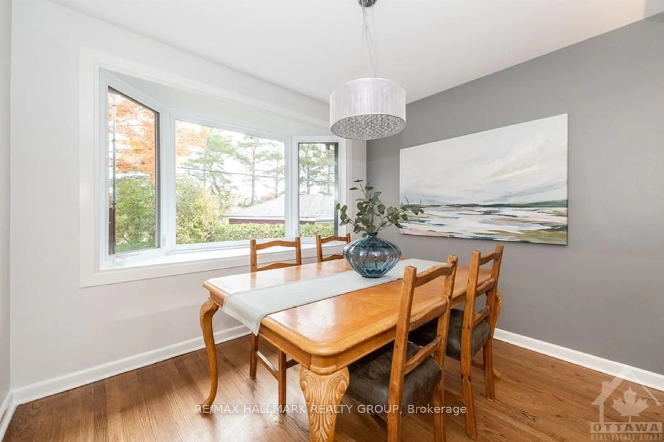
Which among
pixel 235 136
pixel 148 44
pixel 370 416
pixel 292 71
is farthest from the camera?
pixel 235 136

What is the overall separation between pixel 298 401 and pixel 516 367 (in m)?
1.65

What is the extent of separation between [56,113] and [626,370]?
418cm

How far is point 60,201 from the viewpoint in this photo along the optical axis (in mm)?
1663

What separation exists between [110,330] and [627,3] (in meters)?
4.02

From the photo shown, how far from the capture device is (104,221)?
1.88 metres

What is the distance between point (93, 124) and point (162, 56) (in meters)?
0.77

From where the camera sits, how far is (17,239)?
1540 millimetres

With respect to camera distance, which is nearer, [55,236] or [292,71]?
[55,236]

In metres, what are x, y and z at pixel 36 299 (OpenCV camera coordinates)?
(-1.80, 0.48, 1.59)

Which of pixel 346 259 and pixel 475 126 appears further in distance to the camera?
pixel 475 126

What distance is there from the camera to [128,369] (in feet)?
6.21

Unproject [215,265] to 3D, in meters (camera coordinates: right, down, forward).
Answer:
(-1.04, 0.40, 2.35)

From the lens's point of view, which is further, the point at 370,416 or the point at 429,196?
the point at 429,196

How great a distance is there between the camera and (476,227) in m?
2.57

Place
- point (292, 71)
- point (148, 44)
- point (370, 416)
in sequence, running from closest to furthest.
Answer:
point (370, 416) < point (148, 44) < point (292, 71)

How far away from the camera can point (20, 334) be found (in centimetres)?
155

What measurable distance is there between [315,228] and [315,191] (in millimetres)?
489

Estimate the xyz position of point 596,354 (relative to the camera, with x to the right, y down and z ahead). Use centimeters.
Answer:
(198, 100, 198)

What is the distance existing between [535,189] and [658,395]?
4.99ft

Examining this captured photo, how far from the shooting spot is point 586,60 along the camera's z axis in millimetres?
2027

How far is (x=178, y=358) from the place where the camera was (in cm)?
209

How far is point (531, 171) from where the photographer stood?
7.34 ft
